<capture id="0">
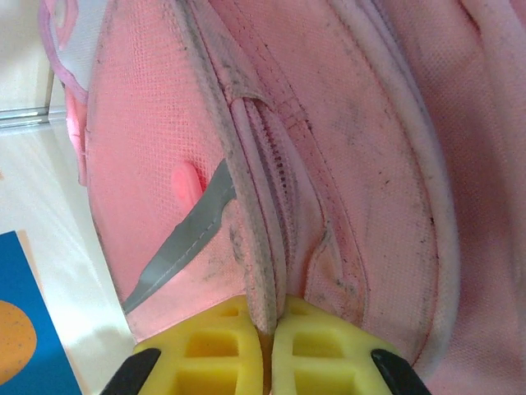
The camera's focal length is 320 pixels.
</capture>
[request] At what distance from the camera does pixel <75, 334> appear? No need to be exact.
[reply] about 68 cm
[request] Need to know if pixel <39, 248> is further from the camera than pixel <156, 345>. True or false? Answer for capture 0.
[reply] true
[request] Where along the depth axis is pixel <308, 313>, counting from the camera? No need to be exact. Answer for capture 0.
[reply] about 8 cm
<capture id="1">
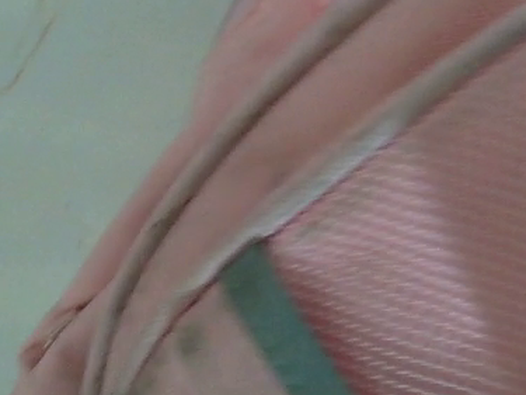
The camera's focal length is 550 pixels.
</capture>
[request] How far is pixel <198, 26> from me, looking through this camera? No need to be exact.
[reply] about 18 cm
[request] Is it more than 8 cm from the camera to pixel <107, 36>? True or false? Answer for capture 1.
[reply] true
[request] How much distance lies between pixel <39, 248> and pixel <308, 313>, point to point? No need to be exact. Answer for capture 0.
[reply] about 78 cm
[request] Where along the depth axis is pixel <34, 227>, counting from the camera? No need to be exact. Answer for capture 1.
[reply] about 20 cm
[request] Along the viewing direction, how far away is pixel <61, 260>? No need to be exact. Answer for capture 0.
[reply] about 70 cm
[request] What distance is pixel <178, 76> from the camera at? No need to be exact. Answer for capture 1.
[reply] about 18 cm
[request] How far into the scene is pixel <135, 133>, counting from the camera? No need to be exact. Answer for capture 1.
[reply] about 18 cm
